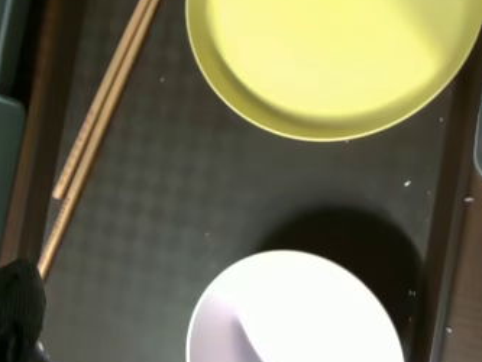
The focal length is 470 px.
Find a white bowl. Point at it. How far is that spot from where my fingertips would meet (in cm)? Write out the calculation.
Where the fingertips would meet: pixel (266, 305), depth ≈ 9.5 cm
White bowl: pixel (293, 335), depth ≈ 29.2 cm
Forward = object depth - fingertip depth = 29.2 - 9.5 = 19.7 cm
Right of the fingertips ≈ 1.6 cm
Down from the fingertips ≈ 9.2 cm
Straight-line distance = √(forward² + right² + down²) = √(19.7² + 1.6² + 9.2²) = 21.8 cm
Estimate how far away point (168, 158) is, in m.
0.331
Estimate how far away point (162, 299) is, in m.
0.325
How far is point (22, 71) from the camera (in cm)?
37.2
